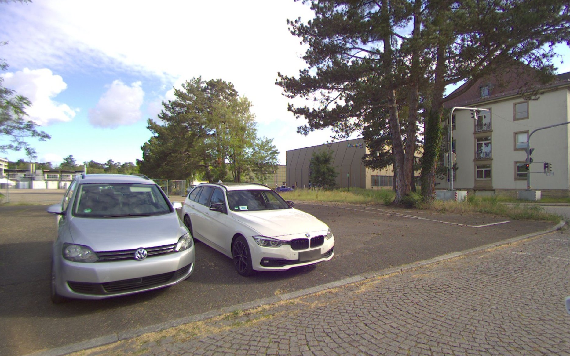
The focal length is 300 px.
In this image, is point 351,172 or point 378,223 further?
point 351,172

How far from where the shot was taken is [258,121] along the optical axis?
48999mm

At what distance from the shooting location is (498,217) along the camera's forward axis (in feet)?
39.9

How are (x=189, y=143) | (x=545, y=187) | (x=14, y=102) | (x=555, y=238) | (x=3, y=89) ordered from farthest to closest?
(x=189, y=143)
(x=545, y=187)
(x=3, y=89)
(x=14, y=102)
(x=555, y=238)

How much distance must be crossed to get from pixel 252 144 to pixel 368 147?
1946 cm

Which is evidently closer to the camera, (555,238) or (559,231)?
(555,238)

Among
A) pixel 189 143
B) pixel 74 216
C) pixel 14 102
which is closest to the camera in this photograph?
pixel 74 216

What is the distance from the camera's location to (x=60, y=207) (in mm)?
4276

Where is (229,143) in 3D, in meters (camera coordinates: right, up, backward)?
(-8.20, 4.94, -44.62)

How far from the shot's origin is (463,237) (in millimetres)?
8290

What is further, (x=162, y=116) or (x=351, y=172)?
(x=351, y=172)

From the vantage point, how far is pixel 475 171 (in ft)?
137

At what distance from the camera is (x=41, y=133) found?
12010 millimetres

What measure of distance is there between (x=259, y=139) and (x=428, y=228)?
3593 cm

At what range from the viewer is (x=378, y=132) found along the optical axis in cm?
4238

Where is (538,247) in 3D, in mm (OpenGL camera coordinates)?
(6096, -1614, -7179)

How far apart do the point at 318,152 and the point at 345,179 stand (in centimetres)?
1568

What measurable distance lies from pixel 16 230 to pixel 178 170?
124 feet

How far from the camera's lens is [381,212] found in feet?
44.6

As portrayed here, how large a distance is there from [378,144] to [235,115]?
20.3 m

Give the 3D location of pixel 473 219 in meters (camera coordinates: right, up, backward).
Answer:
(7.23, -1.55, -11.47)

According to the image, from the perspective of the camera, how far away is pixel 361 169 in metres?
57.1

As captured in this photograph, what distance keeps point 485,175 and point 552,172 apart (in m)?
6.82
